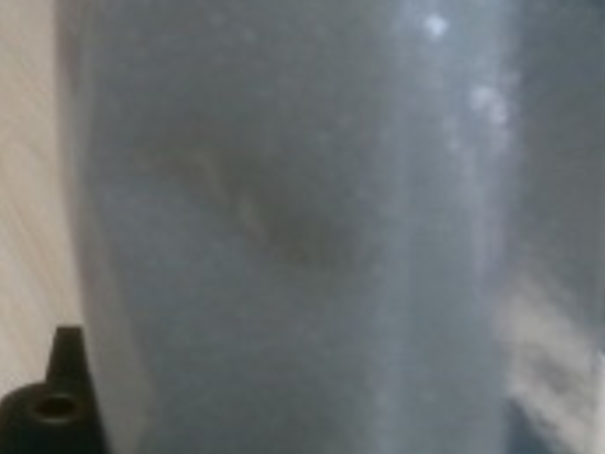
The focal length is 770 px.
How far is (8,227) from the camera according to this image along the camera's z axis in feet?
0.86

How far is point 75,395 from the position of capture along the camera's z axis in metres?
0.08

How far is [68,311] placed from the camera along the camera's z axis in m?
0.25

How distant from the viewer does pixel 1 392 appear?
0.674ft
